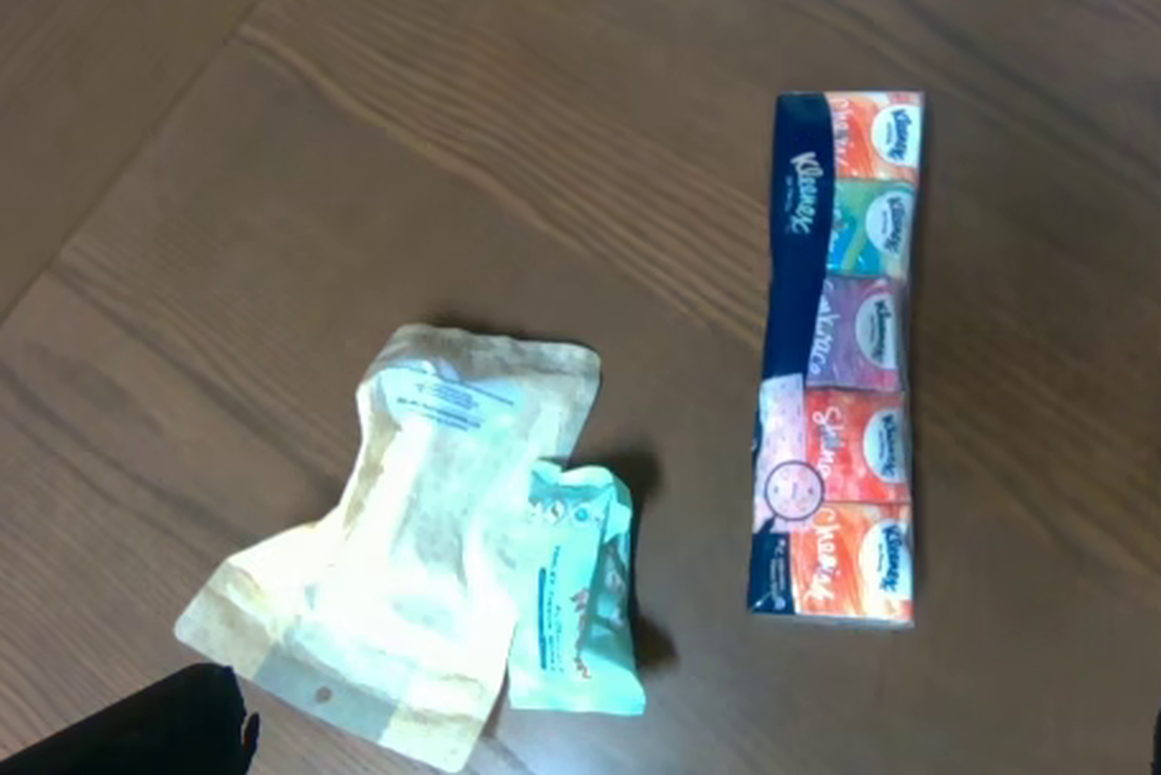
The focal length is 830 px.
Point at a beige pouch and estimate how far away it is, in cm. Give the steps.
Location: (356, 613)
Edges: (312, 714), (480, 336)
Apparent size = sqrt((480 - 312)**2 + (714 - 336)**2) = 414 px
Real size ~ 21.1 cm
Distance from the camera = focal length * real size / apparent size = 830 * 21.1 / 414 = 42.3 cm
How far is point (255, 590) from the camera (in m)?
0.415
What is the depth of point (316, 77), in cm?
52.8
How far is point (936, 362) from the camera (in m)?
0.447
